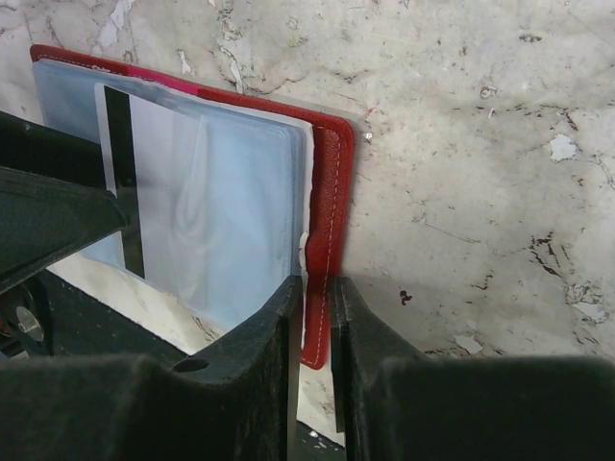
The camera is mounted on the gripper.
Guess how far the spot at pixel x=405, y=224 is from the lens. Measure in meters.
about 0.128m
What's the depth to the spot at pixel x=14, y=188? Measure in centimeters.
about 12.9cm
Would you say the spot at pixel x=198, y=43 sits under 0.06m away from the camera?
no
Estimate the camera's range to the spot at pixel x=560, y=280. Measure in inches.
about 4.3in
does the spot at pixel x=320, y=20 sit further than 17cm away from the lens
no
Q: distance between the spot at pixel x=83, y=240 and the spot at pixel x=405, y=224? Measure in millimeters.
about 105mm
